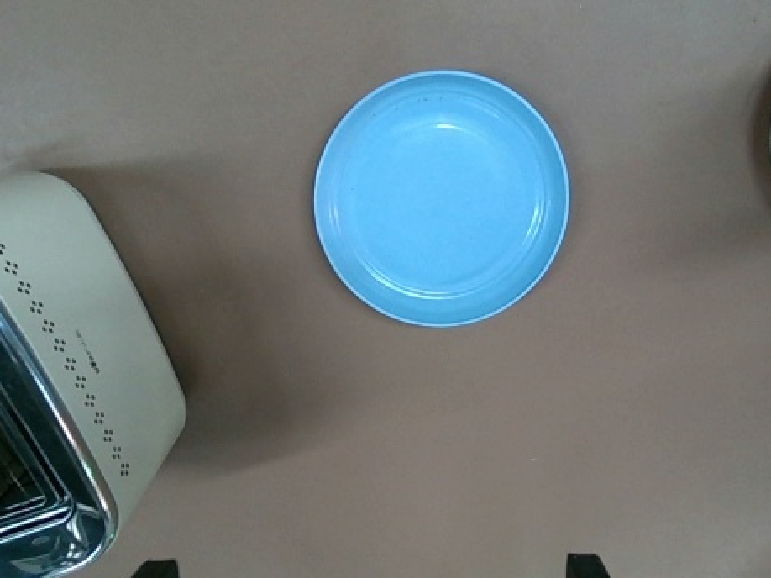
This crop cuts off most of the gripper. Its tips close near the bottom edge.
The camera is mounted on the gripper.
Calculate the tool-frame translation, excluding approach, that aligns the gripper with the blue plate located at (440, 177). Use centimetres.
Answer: Right 2.7 cm, up 14.6 cm.
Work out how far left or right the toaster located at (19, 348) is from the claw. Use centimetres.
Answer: Left 21.6 cm.
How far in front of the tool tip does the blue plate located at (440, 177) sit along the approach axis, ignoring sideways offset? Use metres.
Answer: 0.364 m.
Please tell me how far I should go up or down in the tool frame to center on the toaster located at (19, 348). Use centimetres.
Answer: Up 3.0 cm.
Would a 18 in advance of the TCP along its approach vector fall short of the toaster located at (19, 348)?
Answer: No.
